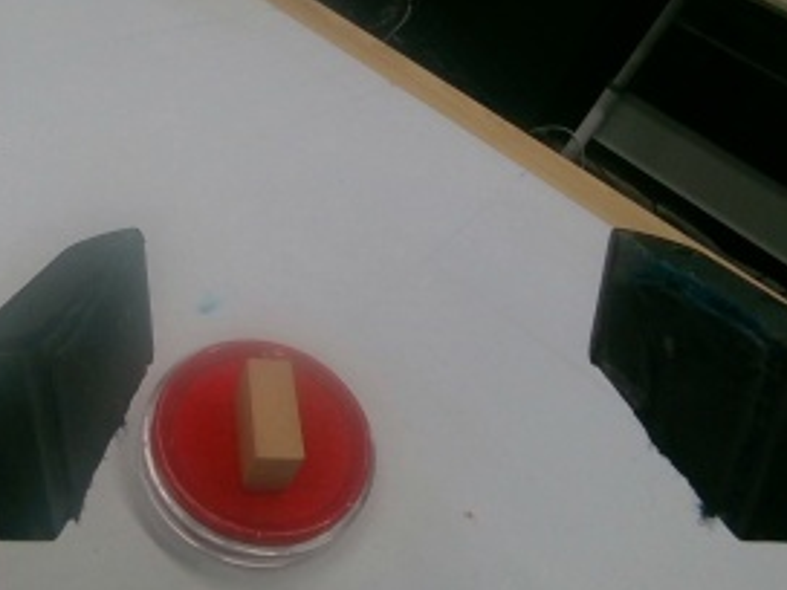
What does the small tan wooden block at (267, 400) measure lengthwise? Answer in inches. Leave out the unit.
1.6

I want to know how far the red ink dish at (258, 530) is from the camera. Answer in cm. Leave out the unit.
18.7

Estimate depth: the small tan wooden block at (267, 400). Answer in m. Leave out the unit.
0.194

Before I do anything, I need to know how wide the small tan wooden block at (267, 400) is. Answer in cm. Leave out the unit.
1.9

